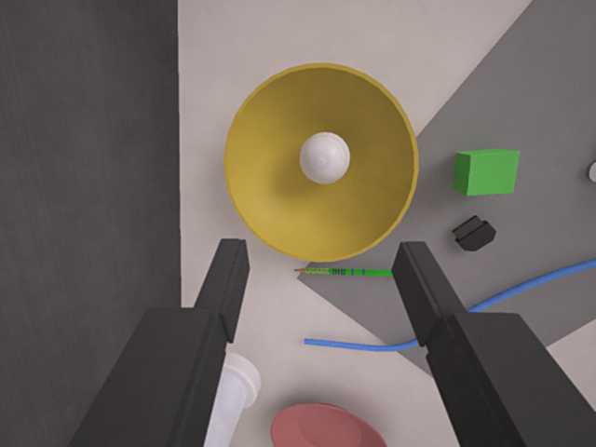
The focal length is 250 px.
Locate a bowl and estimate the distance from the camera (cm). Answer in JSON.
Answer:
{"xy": [279, 178], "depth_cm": 25.2}

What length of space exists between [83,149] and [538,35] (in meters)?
0.529

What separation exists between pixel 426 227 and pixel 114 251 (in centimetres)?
52.2

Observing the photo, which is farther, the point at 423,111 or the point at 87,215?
the point at 87,215

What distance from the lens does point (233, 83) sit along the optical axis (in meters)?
0.237

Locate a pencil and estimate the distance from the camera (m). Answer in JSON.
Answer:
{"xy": [345, 271], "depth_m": 0.268}

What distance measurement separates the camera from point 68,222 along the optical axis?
37.5cm

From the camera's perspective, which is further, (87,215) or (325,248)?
(87,215)

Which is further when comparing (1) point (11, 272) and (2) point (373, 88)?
(1) point (11, 272)

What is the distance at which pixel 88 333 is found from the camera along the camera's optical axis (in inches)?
17.83

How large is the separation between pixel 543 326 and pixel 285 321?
0.885 feet

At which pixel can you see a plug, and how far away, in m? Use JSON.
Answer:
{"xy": [474, 234], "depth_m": 0.226}

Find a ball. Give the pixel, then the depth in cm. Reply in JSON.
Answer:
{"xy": [324, 157], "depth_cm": 19.4}

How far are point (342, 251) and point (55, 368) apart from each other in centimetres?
51.5

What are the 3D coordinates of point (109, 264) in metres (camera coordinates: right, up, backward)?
(-0.349, -0.077, -0.464)

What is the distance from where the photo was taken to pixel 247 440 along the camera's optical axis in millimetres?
421

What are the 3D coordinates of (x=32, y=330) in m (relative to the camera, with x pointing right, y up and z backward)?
(-0.383, -0.153, -0.360)

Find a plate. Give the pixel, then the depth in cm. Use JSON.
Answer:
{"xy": [322, 427], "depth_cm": 36.4}

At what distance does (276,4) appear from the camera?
0.209 metres

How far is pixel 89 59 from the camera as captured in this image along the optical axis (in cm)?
35.3

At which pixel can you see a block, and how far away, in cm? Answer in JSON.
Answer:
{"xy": [485, 171], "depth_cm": 18.8}

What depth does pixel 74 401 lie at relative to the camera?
1.506 feet

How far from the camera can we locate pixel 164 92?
49.7 cm
